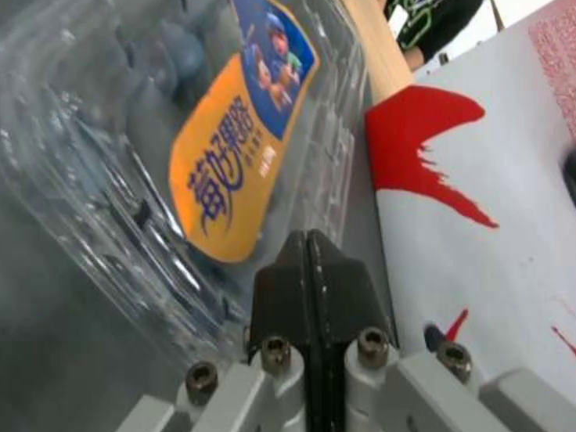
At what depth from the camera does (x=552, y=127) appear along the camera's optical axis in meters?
0.257

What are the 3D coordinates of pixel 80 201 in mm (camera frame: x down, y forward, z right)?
(-3, 107, -59)

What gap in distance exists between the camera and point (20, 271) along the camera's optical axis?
0.088 meters

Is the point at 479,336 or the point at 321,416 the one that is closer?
the point at 321,416

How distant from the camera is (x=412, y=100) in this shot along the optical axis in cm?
33.9

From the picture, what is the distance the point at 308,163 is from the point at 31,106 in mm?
164

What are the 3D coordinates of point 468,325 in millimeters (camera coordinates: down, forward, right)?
(54, 253, 117)

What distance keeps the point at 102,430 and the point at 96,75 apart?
0.082 meters

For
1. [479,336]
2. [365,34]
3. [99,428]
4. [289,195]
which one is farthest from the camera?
[365,34]

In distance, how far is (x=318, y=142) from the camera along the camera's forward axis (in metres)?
0.265

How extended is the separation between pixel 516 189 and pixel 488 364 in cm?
8.8

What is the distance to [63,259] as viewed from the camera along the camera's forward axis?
0.321ft

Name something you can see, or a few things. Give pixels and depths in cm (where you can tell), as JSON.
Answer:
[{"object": "lid", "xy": [243, 153]}, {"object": "takeout bag", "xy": [526, 199], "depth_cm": 25.2}]

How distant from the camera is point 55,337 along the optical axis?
91 mm

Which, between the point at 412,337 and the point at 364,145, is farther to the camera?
the point at 364,145

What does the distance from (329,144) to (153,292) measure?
0.186 m

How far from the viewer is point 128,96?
133mm

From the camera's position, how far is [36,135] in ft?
0.332
